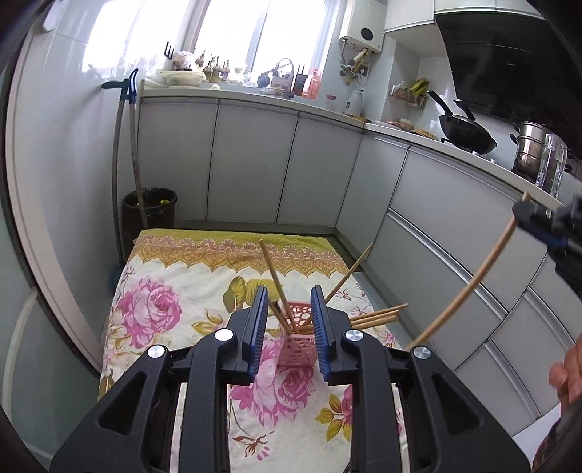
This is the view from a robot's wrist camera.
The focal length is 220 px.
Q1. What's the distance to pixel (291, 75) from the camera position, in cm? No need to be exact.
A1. 132 cm or so.

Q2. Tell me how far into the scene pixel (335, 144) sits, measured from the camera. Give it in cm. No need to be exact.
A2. Its depth is about 116 cm.

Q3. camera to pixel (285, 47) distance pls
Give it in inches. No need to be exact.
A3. Roughly 51 in from the viewpoint.

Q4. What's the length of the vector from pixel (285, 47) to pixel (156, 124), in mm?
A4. Approximately 1213 mm.

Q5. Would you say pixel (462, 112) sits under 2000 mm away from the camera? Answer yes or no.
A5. yes

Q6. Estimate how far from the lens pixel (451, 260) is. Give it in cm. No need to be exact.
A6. 66 cm, roughly.

